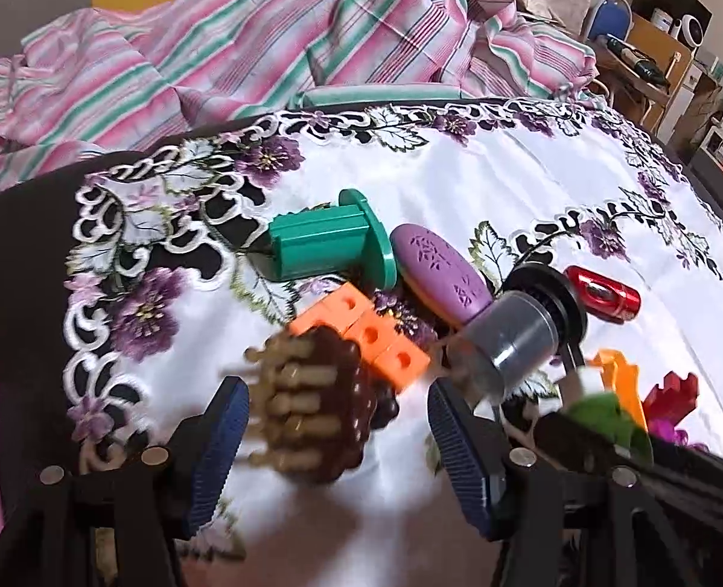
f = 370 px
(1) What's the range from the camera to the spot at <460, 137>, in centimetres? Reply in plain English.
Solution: The spot at <460, 137> lies at roughly 32.9 cm from the camera.
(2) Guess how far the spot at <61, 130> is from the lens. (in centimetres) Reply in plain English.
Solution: Judging by eye, the spot at <61, 130> is 32.4 cm from the camera.
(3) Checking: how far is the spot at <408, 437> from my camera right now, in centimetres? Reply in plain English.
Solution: The range from the camera to the spot at <408, 437> is 16.9 cm.
